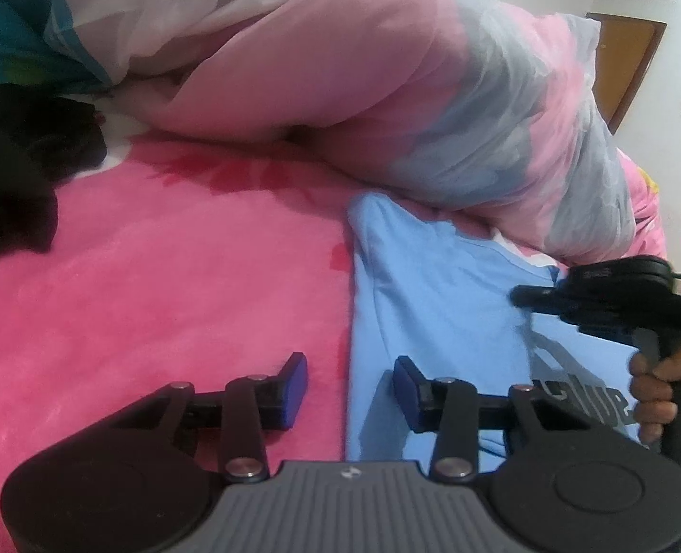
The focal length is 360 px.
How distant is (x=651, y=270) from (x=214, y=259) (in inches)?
10.81

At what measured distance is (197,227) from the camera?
195 mm

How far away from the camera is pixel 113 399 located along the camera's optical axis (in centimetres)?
9.8

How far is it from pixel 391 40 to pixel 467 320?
19.4 cm

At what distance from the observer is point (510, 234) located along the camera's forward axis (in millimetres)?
449

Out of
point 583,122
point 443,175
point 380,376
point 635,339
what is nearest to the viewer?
point 380,376

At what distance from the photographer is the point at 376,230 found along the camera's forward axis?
0.254 metres

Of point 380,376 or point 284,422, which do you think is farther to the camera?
point 380,376

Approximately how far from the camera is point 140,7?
15.7cm

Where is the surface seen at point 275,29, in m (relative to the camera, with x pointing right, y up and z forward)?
(-0.043, 0.160, 0.188)

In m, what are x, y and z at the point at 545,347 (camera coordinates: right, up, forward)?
(0.174, -0.061, 0.263)

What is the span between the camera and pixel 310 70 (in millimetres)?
217

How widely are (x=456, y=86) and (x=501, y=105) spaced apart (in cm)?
5.6

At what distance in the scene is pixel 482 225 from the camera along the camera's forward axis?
1.384 feet

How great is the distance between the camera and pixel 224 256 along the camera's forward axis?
18.7cm

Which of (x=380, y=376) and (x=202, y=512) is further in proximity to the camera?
(x=380, y=376)

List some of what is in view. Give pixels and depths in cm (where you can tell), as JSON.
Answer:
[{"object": "rolled quilt", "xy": [394, 122], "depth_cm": 27.6}, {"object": "printed lettering", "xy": [599, 403], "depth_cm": 23.2}, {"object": "blue shirt", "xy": [442, 298], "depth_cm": 23.0}, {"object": "black garment", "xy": [8, 169]}, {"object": "pink blanket", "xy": [156, 288], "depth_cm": 14.7}]

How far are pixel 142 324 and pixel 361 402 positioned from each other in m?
0.095
